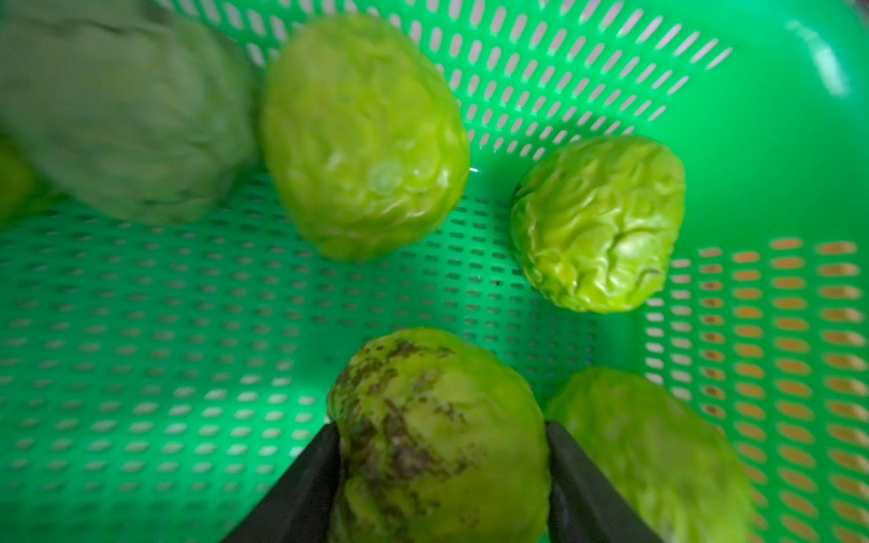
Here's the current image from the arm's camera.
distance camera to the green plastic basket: 0.12 m
